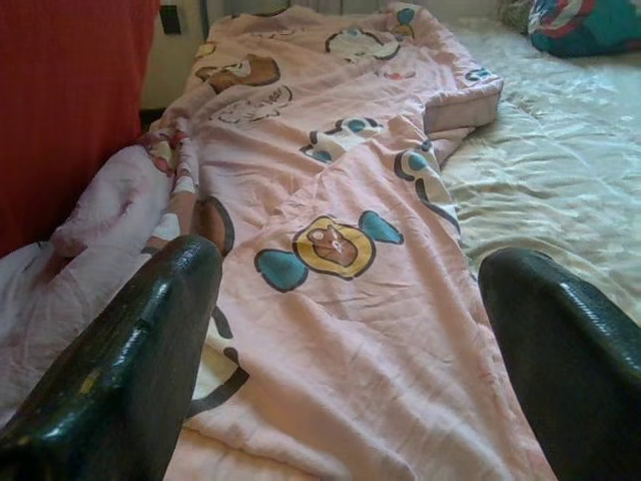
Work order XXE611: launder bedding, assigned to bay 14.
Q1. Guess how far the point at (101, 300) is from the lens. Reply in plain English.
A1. The point at (101, 300) lies at roughly 29.8 centimetres from the camera.

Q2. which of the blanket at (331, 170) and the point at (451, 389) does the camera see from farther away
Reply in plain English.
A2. Comparing the point at (451, 389) and the blanket at (331, 170), the more distant object is the blanket at (331, 170).

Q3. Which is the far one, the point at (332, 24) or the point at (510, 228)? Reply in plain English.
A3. Ranking the point at (332, 24) and the point at (510, 228) by depth, the farther comes out as the point at (332, 24).

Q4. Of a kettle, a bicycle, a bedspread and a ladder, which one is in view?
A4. Bedspread

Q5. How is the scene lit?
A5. It has soft, fairly dim light, with the left side darker than the right.

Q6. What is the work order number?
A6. XXE611

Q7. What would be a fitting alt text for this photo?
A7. Two dark gripper fingers reach over a pink fabric printed with cartoon candies and other shapes.

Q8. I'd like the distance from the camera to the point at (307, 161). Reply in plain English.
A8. The point at (307, 161) lies at roughly 54.5 centimetres from the camera.

